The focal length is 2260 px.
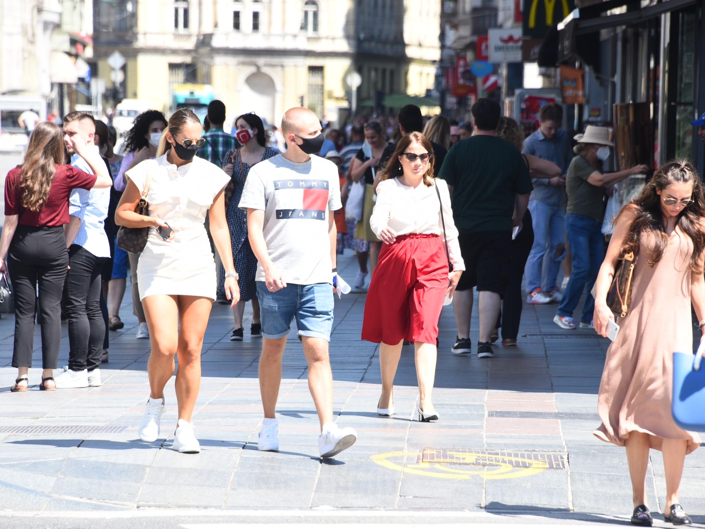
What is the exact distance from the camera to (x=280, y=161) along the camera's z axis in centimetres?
1166

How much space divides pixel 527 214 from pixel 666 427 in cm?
1013

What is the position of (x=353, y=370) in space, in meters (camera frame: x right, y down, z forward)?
(0.01, 0.80, 16.92)

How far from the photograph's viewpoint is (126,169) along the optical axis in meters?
18.7

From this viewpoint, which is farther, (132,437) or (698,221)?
(132,437)

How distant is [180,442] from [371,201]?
13.3 metres

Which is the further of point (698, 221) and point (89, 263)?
point (89, 263)

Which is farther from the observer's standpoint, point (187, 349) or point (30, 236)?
point (30, 236)

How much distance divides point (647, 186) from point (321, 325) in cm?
225

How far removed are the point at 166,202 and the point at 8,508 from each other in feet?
7.29

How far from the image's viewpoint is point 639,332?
384 inches

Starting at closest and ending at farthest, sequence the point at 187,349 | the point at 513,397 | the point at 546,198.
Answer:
the point at 187,349
the point at 513,397
the point at 546,198

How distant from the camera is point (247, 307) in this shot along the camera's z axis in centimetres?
2672

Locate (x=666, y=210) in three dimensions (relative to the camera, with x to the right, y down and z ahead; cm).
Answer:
(136, -24, 980)

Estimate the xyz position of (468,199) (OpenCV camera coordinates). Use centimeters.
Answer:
(90, -50, 1761)

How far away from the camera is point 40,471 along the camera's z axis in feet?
35.8

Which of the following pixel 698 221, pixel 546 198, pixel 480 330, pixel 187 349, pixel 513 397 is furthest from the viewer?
pixel 546 198

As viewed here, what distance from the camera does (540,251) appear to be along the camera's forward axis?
2405 centimetres

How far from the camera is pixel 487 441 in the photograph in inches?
483

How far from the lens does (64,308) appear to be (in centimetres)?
1588

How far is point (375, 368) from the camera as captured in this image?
17109 mm

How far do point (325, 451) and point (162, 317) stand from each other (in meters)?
1.14

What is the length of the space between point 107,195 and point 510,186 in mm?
3417
